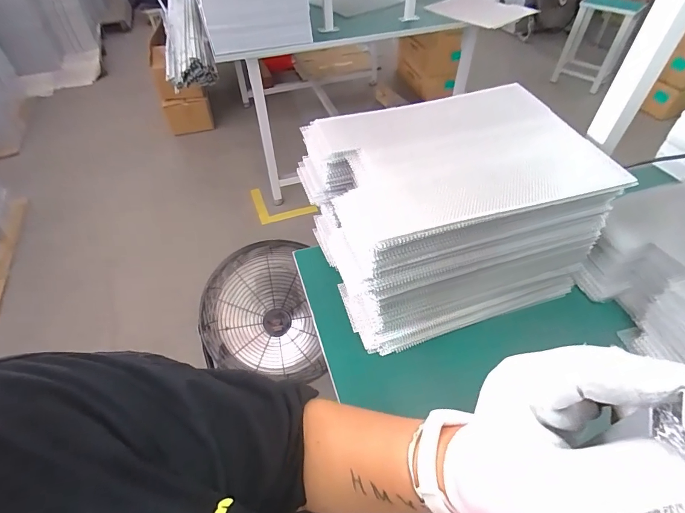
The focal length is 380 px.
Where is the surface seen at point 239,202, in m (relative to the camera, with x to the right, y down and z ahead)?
(-0.561, -0.293, 2.054)

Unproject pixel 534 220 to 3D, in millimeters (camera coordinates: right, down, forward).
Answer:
(228, -43, 449)

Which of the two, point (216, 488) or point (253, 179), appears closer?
point (216, 488)

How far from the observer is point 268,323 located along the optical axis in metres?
1.10

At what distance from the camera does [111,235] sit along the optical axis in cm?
195.5

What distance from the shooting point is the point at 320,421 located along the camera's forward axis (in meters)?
0.34

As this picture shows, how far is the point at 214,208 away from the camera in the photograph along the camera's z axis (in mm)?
2078

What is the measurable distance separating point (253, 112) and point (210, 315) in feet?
6.54

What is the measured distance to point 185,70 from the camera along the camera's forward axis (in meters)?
1.53

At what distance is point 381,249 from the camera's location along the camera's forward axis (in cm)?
39.6

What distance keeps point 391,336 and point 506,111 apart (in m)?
0.36

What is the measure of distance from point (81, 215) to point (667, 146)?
233.3 centimetres

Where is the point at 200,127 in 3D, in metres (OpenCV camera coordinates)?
(-0.863, -0.782, 2.300)

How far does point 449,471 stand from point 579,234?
0.39 metres

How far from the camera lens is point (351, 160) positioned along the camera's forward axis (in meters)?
0.49

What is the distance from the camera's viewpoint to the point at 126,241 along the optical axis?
1963 millimetres

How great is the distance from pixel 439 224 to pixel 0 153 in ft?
8.65

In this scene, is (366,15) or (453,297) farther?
(366,15)

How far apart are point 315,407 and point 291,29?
4.319 ft

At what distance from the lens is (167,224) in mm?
2036

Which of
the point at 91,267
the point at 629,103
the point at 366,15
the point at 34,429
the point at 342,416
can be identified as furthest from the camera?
the point at 91,267

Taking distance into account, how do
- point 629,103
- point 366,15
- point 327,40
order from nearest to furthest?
point 629,103 → point 327,40 → point 366,15

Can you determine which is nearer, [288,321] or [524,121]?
[524,121]
